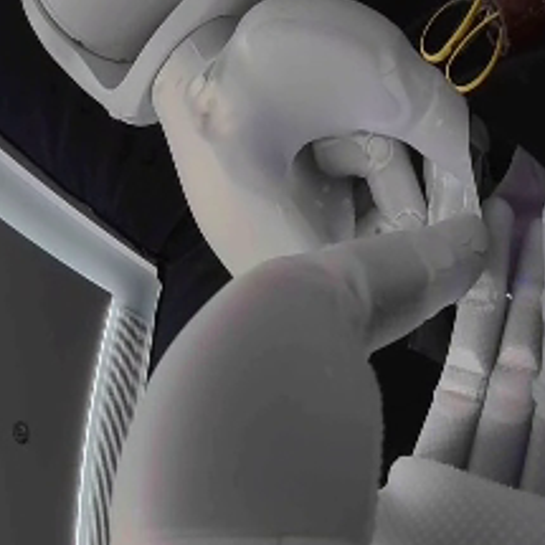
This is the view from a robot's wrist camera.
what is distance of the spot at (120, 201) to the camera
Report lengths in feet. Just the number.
5.0
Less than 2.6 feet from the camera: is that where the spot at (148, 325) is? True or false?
false
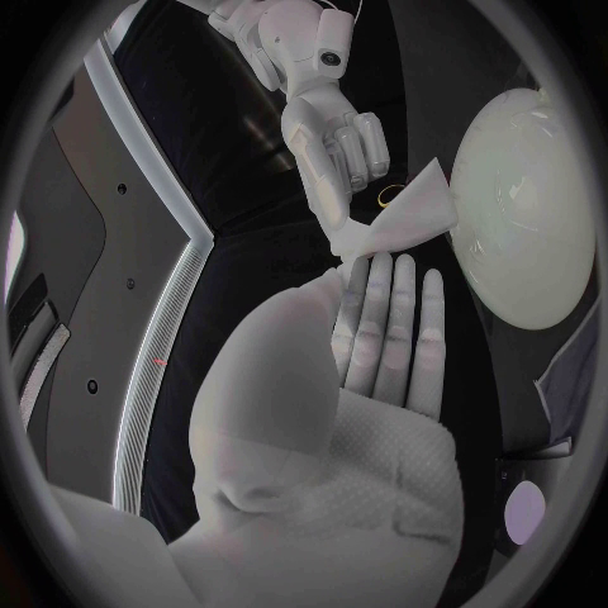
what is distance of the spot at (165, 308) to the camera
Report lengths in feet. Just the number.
3.5
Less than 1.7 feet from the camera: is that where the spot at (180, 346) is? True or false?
false
